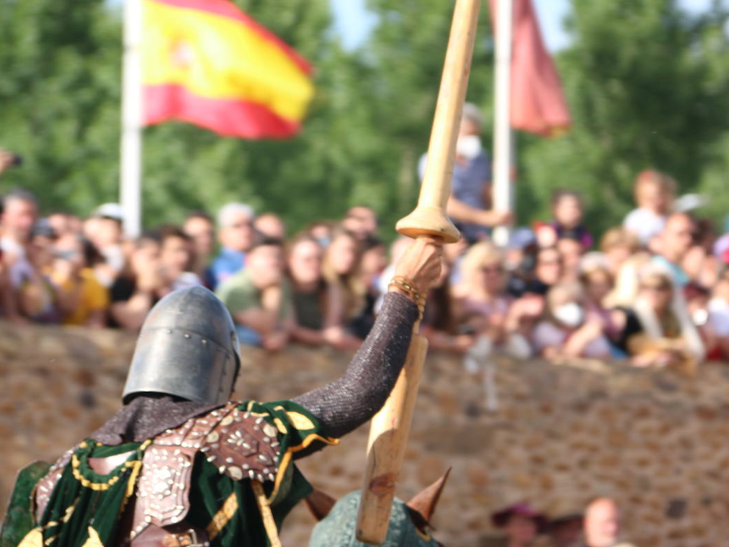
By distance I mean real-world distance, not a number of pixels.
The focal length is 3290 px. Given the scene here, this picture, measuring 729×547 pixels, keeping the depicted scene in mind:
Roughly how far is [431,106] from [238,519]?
5026 centimetres

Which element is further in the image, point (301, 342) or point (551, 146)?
point (551, 146)

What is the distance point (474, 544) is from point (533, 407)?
1.90 m

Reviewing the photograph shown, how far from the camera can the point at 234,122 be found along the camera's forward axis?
2400 cm

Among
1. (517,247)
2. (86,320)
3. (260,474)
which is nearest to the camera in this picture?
(260,474)

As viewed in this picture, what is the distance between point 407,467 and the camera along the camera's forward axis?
20.4 m

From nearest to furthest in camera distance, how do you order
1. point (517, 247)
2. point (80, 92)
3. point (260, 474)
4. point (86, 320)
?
1. point (260, 474)
2. point (86, 320)
3. point (517, 247)
4. point (80, 92)

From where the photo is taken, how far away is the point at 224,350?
8702 millimetres

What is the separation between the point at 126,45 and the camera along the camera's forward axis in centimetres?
2304

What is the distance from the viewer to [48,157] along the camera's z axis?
171ft

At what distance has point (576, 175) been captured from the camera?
57.5 m

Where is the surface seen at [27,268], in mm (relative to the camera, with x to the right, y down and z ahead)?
(-1706, -25, 16637)

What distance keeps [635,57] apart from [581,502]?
3676 centimetres

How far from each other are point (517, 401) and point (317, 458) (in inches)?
98.3

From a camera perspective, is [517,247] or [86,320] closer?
[86,320]

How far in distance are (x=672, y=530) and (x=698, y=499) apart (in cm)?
54

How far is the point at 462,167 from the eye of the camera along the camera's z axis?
21002mm

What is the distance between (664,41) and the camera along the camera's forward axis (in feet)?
193

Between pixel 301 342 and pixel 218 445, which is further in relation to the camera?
pixel 301 342

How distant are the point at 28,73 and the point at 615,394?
1239 inches

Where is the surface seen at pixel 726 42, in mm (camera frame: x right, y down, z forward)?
(6669, -4250, 60578)

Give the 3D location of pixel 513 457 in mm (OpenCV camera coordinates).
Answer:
(977, 1207, 21611)

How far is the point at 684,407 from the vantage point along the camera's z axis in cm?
2333
